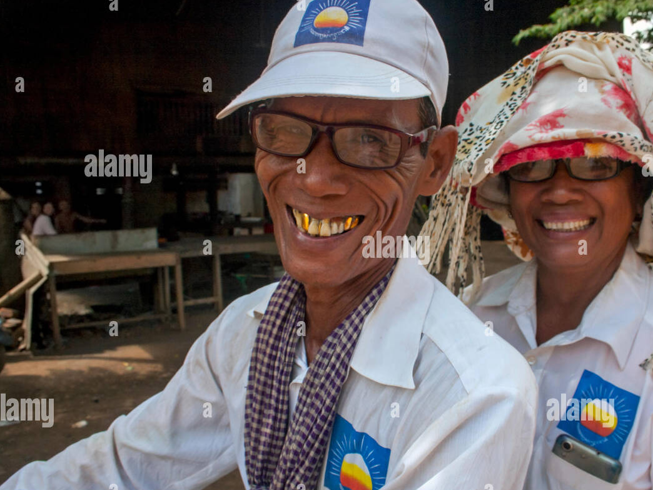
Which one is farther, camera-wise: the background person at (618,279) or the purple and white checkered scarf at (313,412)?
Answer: the background person
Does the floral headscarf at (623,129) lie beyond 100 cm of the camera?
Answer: no
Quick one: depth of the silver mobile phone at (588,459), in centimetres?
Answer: 78.8 cm
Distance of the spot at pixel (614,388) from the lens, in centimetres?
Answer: 82.1 cm
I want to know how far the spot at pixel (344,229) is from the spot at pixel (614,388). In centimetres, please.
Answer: 31.6 cm
